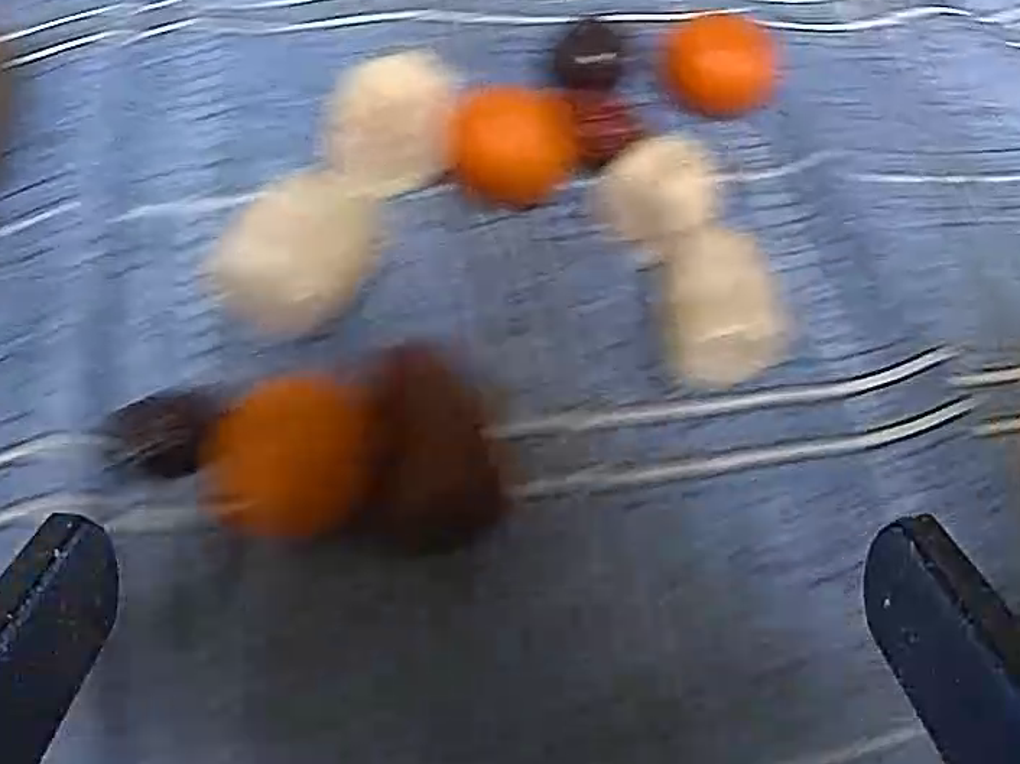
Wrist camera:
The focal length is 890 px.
Tapping the small dark date at 156,432 on its left side as the camera sees it: will that move the small dark date at 156,432 away from the larger reddish-brown date at 438,467?
A. yes B. no

B.

Which is horizontally closer to the image's right edge, the larger reddish-brown date at 438,467 or the small dark date at 156,432?
A. the small dark date B. the larger reddish-brown date

B.

